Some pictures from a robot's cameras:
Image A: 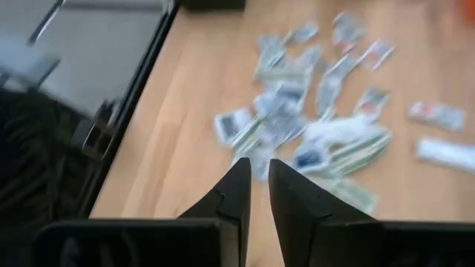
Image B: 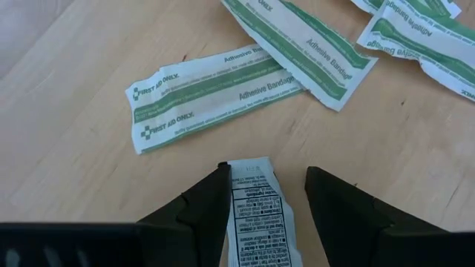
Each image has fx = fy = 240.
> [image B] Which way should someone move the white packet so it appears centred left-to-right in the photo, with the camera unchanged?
Left
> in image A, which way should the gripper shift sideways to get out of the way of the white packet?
Left
